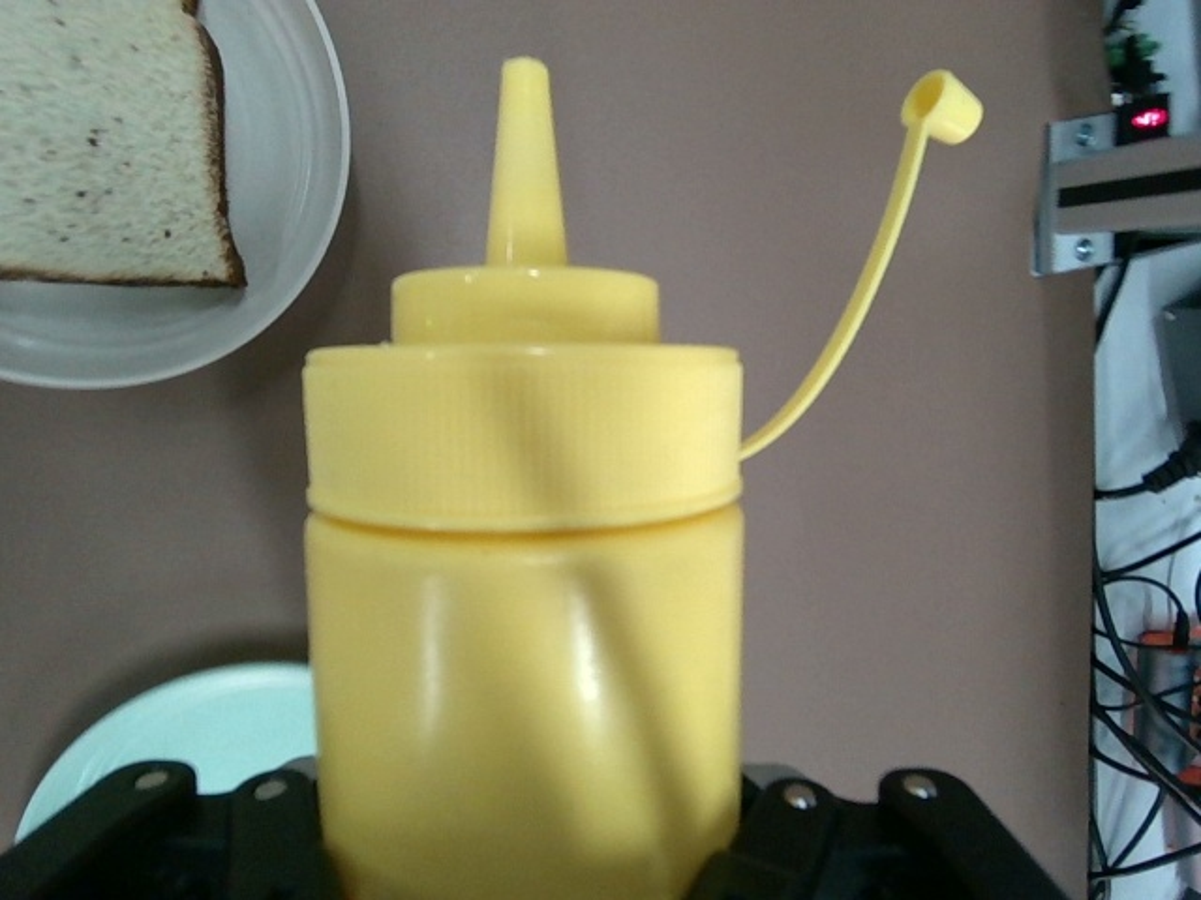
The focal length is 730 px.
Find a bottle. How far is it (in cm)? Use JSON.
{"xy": [522, 535], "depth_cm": 7.8}
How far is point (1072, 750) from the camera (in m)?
0.49
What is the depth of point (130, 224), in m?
0.27
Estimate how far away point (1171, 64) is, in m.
0.36
